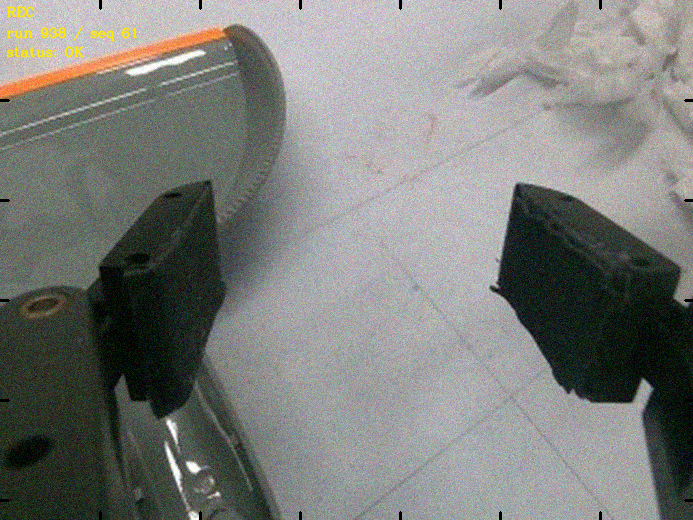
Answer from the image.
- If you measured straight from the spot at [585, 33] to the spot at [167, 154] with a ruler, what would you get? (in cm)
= 23.7
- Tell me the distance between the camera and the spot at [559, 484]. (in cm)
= 14.7
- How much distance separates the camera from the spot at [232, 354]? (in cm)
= 16.1
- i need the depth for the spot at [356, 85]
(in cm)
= 23.6
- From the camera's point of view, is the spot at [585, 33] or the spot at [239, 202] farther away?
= spot at [585, 33]
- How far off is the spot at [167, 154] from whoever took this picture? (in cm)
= 20.3
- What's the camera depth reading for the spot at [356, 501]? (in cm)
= 14.0
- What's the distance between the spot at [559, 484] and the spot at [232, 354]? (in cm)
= 11.3
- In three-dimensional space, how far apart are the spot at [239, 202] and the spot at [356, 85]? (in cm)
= 11.5
